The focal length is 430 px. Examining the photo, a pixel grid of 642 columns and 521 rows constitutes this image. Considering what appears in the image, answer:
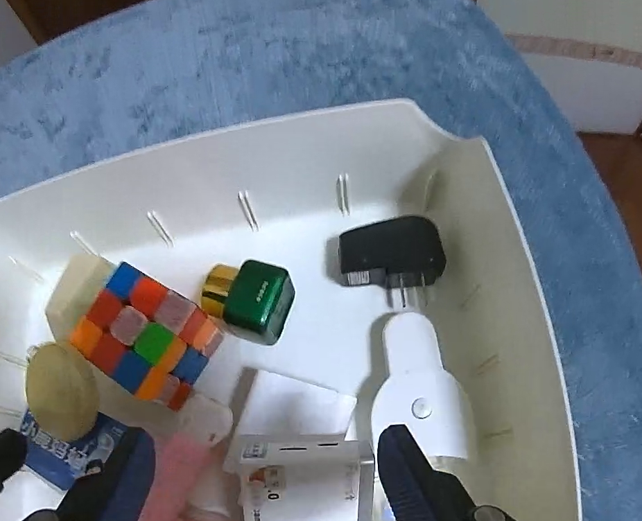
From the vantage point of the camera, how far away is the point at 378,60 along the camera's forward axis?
0.335 meters

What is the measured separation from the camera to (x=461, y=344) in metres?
0.224

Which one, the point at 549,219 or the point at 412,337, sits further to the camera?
the point at 549,219

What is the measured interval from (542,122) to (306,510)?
31.3 centimetres

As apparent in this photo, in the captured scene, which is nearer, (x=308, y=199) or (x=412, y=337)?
(x=412, y=337)

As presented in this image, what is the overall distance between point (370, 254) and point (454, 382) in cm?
8.0

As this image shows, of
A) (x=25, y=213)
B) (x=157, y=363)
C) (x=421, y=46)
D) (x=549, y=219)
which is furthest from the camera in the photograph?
(x=421, y=46)

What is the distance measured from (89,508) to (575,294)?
0.872 feet

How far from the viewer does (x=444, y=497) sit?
3.08 inches

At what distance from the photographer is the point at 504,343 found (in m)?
0.181

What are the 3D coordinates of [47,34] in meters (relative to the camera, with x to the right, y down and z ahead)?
(-0.906, -0.842, 1.125)

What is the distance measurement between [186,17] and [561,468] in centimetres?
49.8

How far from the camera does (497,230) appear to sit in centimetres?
17.9

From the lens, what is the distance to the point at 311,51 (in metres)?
0.348

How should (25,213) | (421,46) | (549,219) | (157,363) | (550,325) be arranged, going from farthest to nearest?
(421,46) > (549,219) > (25,213) > (157,363) > (550,325)

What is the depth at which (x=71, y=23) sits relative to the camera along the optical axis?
44.31 inches

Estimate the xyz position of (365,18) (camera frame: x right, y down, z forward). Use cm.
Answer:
(4.9, -23.6, 36.8)

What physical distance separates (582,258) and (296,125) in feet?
0.641

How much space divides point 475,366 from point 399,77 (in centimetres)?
23.1

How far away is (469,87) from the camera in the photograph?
315 mm

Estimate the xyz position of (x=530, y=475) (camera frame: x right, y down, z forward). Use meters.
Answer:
(0.093, 0.087, 0.151)

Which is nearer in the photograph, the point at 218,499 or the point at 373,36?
the point at 218,499

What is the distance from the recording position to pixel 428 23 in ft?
1.178
